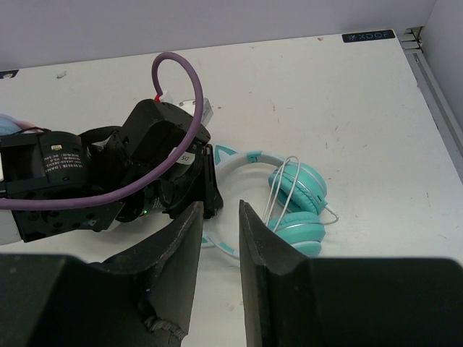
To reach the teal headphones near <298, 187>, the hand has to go right.
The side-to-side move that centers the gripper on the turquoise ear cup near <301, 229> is 9.2cm right.
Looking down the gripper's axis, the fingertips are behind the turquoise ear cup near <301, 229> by 9.1cm.
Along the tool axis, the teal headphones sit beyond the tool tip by 14.9cm.
